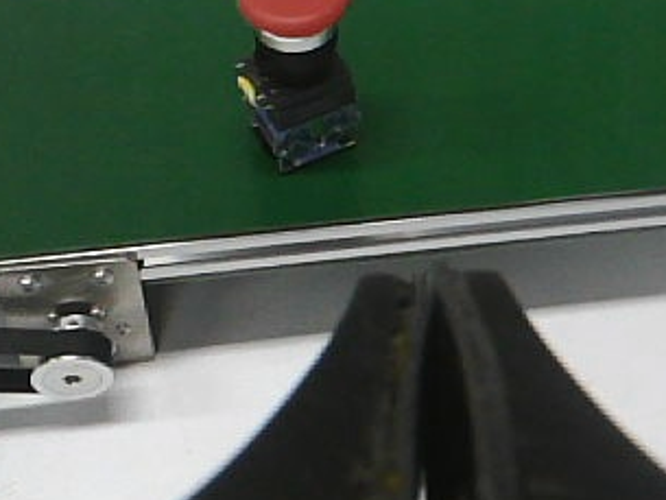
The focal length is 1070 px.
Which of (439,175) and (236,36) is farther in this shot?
(236,36)

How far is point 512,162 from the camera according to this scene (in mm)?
403

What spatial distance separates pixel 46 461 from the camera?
41.8cm

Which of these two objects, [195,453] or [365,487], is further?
[195,453]

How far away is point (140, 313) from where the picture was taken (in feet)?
1.353

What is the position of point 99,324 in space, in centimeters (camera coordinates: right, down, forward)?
(-8.4, 2.6, 40.6)

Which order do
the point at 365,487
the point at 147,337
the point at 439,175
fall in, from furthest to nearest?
the point at 147,337, the point at 439,175, the point at 365,487

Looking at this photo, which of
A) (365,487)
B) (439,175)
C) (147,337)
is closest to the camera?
(365,487)

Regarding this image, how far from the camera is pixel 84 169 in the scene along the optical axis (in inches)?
16.09

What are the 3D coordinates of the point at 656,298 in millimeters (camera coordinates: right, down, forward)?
(135, 21, 447)

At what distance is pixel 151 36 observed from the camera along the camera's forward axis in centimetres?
45.1

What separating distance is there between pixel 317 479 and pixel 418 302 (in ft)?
0.116

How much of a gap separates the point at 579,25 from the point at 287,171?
0.147 metres

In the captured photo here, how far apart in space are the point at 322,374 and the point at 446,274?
26 millimetres

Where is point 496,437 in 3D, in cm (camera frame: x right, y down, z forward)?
(1.3, 1.4, 8.4)

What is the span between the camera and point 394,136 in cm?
41.3

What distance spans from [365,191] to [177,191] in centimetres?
6.9

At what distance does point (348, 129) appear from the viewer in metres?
0.402

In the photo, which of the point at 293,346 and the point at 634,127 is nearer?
the point at 634,127

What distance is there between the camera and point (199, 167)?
408 mm

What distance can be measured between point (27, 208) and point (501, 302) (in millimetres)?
317

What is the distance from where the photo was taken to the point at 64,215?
1.301 feet

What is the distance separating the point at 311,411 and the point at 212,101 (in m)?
0.349
